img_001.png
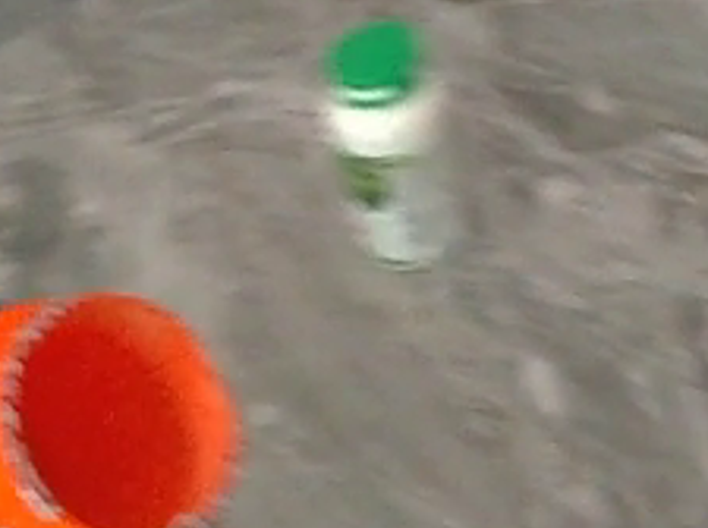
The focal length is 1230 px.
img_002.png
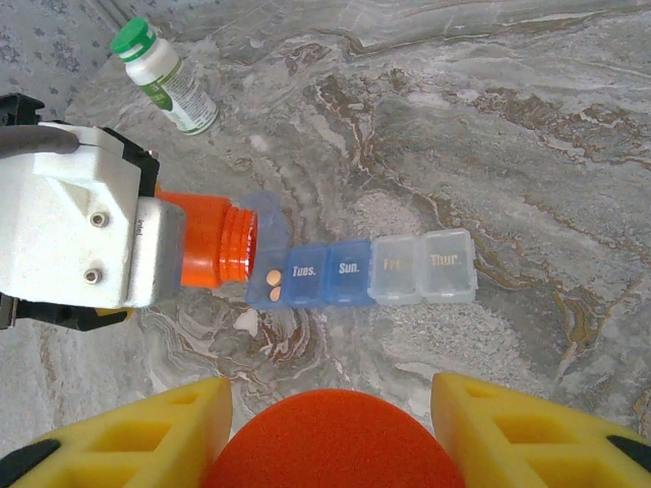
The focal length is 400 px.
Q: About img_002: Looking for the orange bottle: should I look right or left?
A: left
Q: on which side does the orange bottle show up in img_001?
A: left
